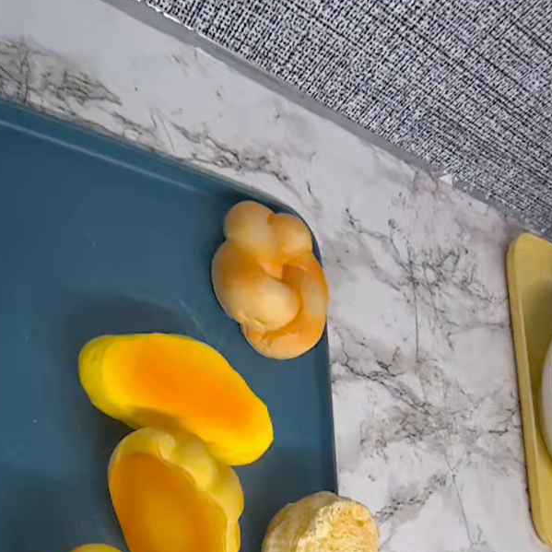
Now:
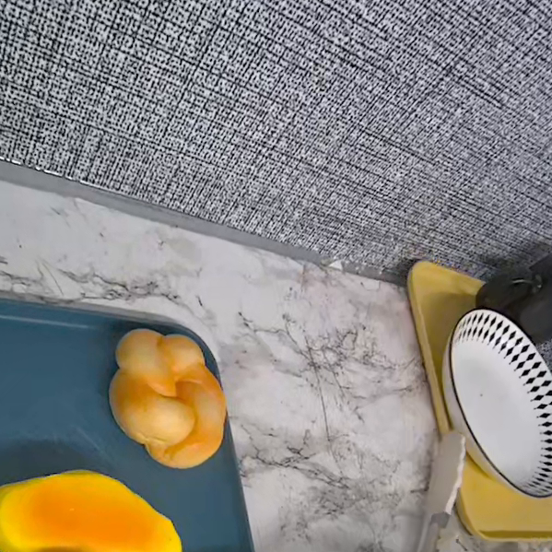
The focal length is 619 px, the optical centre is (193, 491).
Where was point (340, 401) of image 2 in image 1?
[433, 323]
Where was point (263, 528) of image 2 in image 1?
[344, 438]
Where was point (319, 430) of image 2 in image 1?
[409, 349]
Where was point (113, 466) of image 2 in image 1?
[211, 341]
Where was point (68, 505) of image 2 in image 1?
[170, 368]
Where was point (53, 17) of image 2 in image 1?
out of view
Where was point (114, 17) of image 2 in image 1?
out of view
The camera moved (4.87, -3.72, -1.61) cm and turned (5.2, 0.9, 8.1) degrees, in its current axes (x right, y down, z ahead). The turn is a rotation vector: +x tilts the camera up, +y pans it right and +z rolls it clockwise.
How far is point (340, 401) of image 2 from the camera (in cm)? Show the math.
In image 1: (433, 323)
Lens distortion: small, but non-square pixels can throw off triangulation
Depth ≈ 58.0 cm
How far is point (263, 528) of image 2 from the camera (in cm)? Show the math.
In image 1: (344, 438)
Lens distortion: small
Corrected for the turn = (344, 438) rotated by (-5.2, -0.9, -8.1) degrees = (328, 474)
Parallax in x = 328 - 263 = 65 px
Pixels from centre = 328 - 193 = 135 px
Depth = (focal length * move right - pixels from centre * move ahead) / parallax = (619 * 4.87 - 135 * (-1.61)) / 65 = (3014.53 - (-217.35)) / 65 = 3231.88 / 65 = 49.7 cm
